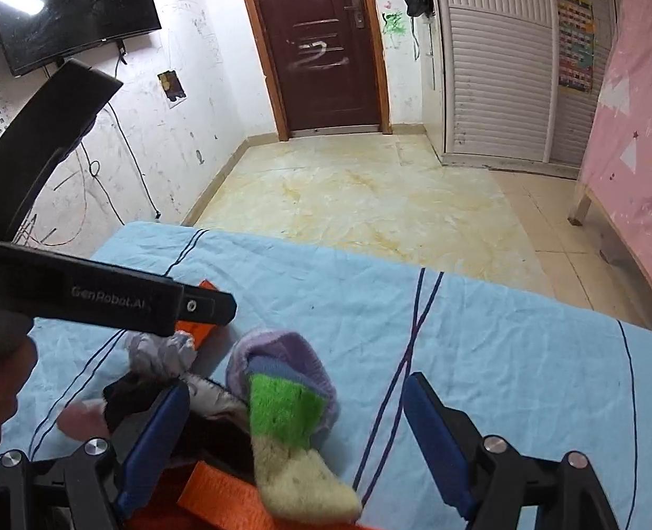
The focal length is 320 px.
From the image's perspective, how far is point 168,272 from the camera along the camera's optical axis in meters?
0.256

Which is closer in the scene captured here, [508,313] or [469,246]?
[508,313]

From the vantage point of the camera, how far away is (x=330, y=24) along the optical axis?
1877 mm

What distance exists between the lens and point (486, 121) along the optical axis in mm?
1671

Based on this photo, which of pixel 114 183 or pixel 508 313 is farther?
pixel 114 183

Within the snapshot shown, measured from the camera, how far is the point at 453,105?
1.641 meters

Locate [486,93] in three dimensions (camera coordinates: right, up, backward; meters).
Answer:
(0.969, 1.031, -1.548)

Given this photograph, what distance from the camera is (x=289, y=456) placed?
10.5 centimetres

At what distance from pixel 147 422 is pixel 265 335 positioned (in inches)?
2.80

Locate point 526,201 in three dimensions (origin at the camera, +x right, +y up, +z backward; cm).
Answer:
(116.2, 38.9, -158.1)

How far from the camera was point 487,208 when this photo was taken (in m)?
1.556

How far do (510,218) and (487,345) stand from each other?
62.62 inches

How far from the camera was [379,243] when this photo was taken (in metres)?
1.436

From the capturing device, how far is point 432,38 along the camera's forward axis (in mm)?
1490

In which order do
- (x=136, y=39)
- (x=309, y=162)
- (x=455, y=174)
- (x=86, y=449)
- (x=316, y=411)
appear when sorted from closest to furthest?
1. (x=86, y=449)
2. (x=316, y=411)
3. (x=136, y=39)
4. (x=455, y=174)
5. (x=309, y=162)

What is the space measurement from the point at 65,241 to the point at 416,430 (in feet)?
3.955

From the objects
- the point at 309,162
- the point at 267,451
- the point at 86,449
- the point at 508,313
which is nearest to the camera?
the point at 86,449

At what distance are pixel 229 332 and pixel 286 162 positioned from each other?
2.129 m

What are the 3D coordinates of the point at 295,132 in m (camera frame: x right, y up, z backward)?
(-0.230, 1.106, -2.513)

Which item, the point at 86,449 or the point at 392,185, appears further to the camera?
the point at 392,185

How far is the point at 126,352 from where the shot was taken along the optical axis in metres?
0.197

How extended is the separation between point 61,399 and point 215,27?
260.0 cm

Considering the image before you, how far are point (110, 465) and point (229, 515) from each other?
62 mm
